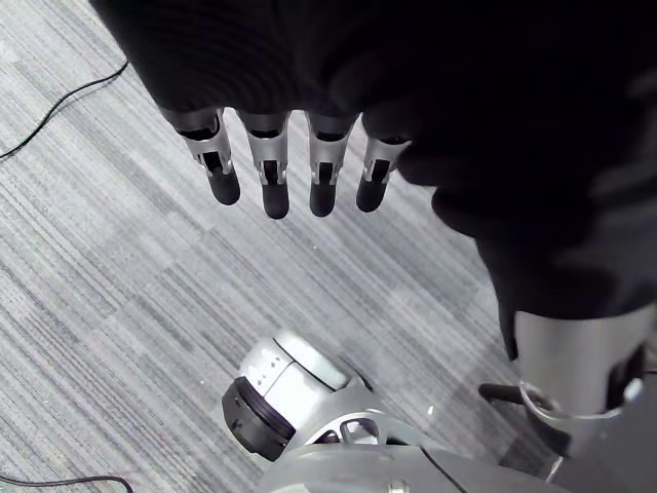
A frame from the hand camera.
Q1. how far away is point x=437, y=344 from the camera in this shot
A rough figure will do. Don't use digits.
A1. Six hundred eleven millimetres.

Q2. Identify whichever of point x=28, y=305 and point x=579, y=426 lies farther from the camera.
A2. Point x=28, y=305.

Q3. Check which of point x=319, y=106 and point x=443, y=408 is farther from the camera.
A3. Point x=443, y=408.

